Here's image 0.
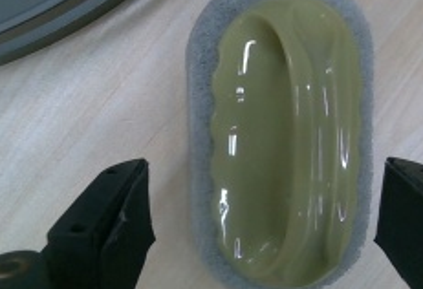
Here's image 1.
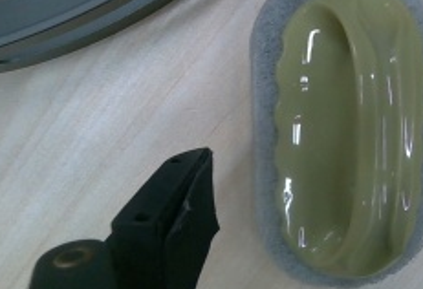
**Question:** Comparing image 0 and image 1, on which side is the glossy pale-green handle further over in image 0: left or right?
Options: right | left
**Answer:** left

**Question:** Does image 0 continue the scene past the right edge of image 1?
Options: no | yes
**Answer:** yes

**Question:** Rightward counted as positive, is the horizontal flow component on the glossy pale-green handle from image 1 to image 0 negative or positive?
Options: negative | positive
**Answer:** negative

